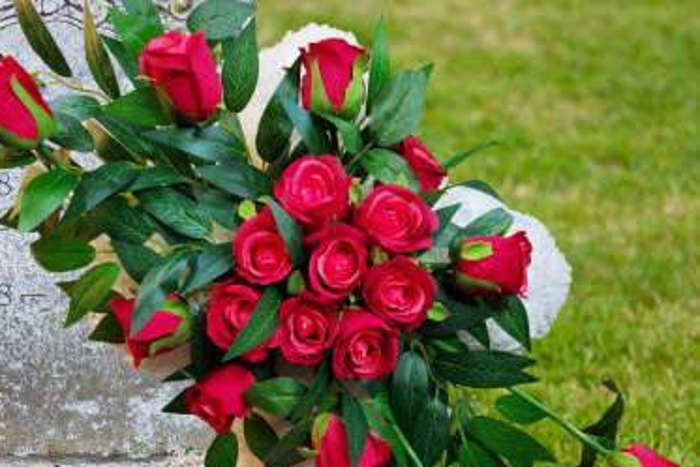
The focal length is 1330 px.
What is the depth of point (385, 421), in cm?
99.2
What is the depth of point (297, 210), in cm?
91.3
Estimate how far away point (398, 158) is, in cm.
96.4
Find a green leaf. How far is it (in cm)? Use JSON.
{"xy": [278, 117], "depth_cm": 96.2}
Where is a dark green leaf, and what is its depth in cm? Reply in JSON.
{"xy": [241, 70], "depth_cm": 96.3}
